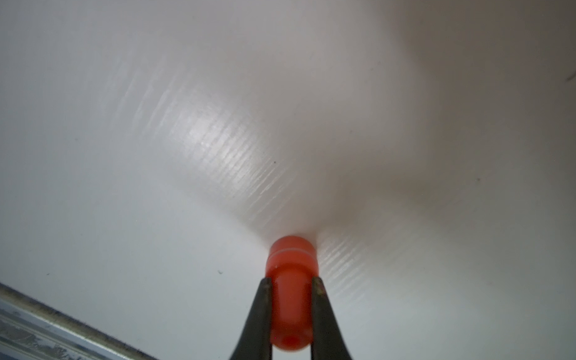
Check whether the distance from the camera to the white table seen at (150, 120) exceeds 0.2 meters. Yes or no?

no

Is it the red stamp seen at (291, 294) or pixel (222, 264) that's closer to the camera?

the red stamp seen at (291, 294)

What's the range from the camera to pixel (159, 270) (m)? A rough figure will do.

0.12 meters

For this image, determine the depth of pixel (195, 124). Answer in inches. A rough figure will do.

3 inches

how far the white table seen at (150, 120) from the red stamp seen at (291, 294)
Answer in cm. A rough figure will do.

9 centimeters

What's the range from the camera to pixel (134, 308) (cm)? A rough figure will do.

13 centimeters

